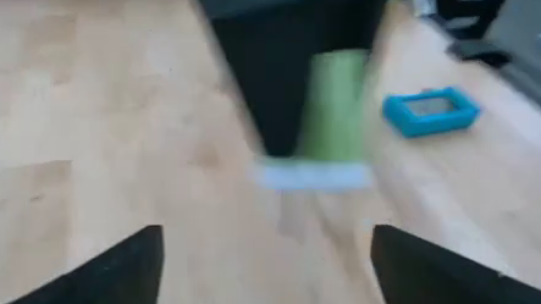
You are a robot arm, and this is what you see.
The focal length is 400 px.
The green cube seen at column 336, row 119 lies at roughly ten centimetres from the camera.
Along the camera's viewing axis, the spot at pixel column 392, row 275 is ten centimetres out.
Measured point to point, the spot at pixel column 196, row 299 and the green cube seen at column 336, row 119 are thirteen centimetres apart.
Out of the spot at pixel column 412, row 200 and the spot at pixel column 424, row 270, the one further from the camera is the spot at pixel column 412, row 200.
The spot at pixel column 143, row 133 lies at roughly twenty-seven centimetres from the camera.
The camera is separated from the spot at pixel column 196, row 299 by nineteen centimetres.
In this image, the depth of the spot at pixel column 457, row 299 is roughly seven centimetres.
